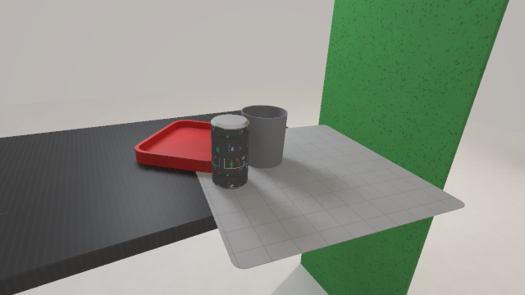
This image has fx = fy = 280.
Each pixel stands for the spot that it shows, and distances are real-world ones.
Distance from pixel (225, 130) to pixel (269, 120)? 11 cm.
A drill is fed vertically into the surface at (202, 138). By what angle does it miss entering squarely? 0°.
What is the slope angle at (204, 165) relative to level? 90°.
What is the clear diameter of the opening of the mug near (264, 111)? 9 cm.
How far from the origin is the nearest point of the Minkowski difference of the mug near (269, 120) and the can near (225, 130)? 4 cm.
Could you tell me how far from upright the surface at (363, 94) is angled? 0°.
